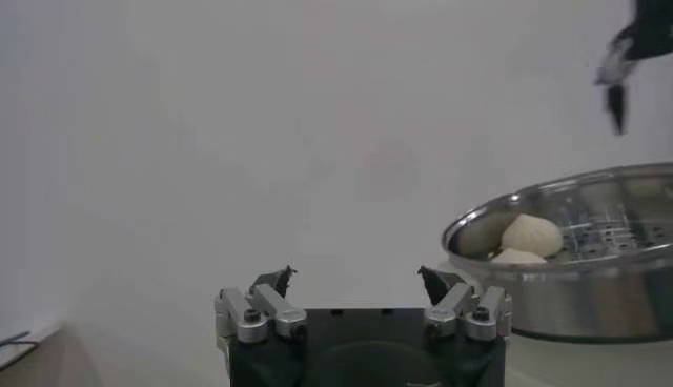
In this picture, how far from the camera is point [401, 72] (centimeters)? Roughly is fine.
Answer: It's roughly 64 cm from the lens.
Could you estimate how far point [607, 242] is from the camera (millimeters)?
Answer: That's 432 mm.
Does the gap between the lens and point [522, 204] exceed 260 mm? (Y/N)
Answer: Y
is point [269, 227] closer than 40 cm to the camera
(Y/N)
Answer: N
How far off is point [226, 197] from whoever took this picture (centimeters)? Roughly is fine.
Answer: Around 64 cm.
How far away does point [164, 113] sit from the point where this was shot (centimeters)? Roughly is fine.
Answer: Roughly 61 cm.
